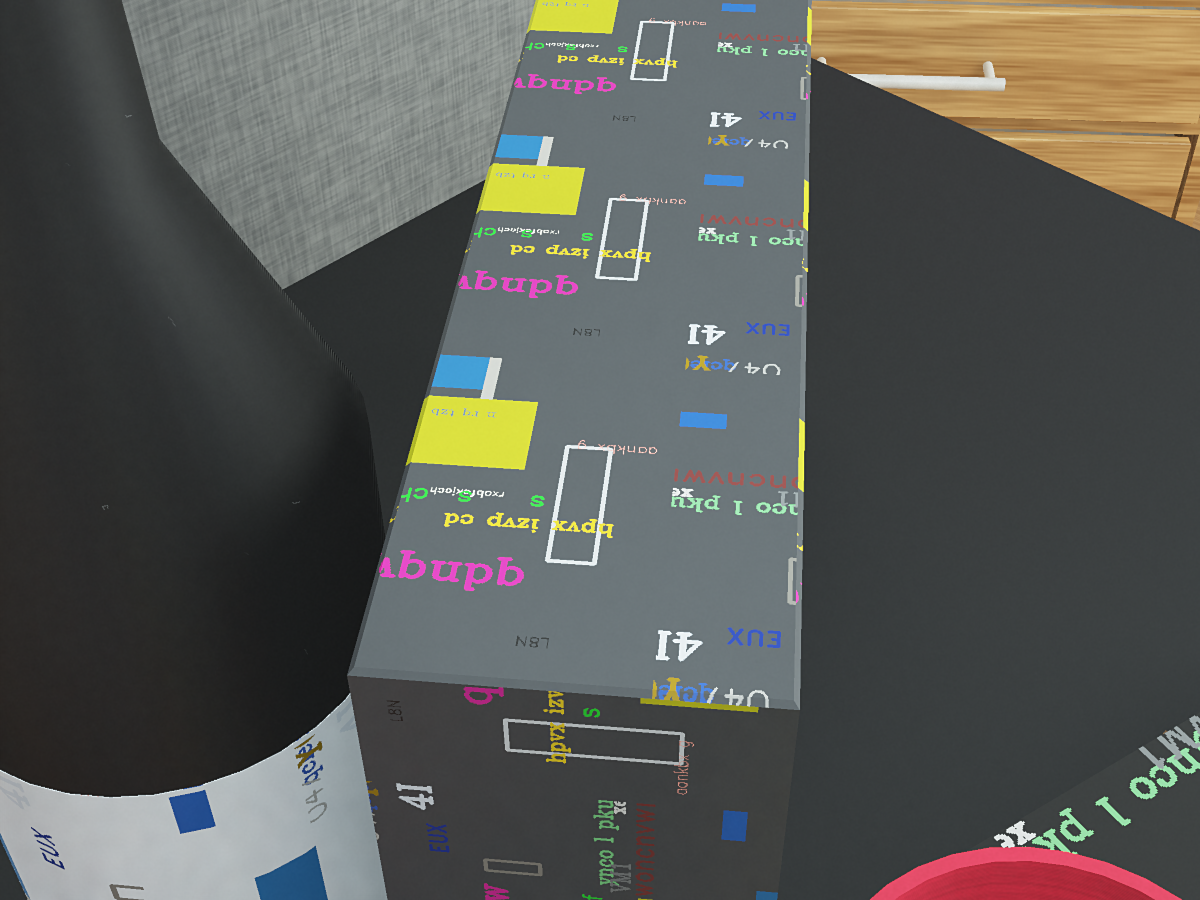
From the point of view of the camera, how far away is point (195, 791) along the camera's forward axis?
0.246 metres

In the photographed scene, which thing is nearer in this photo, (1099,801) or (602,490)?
(602,490)

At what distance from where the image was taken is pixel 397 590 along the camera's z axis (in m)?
0.208

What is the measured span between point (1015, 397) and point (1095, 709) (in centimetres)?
13.0

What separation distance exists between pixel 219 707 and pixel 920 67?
1.202 m

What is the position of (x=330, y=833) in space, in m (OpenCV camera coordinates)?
(-0.045, 0.064, 0.272)

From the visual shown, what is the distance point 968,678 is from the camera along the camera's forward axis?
1.479ft

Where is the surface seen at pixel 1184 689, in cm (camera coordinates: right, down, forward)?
(16.2, 6.6, 44.7)

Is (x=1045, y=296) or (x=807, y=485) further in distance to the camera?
(x=1045, y=296)

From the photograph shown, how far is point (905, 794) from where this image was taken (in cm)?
42.3

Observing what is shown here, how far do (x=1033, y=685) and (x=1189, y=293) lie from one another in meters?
0.199

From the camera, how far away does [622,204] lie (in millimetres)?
272

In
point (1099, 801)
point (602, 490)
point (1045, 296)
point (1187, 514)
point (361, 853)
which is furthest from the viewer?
point (1045, 296)

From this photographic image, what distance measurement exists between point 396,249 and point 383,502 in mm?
134

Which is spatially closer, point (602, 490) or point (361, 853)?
point (602, 490)

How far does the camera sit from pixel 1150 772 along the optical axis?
38.9 cm

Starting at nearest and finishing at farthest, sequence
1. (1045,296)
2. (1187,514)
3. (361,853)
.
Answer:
1. (361,853)
2. (1187,514)
3. (1045,296)

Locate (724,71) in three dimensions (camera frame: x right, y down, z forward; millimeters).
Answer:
(23, -71, 304)

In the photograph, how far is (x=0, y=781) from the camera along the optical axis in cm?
25.1

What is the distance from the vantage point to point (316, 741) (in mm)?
255

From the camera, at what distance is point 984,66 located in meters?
1.329

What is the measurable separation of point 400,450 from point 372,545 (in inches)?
10.59

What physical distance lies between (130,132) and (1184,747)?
299mm
